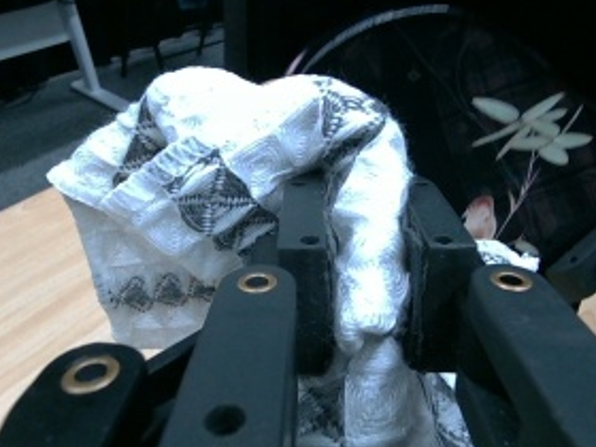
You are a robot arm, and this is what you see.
the point at (3,164) distance from lens = 167 cm
the point at (179,124) distance to camera = 10 cm
closer to camera (the point at (26,32) vs the point at (39,81)) = The point at (26,32)
the point at (141,156) vs the point at (35,213) closest = The point at (141,156)
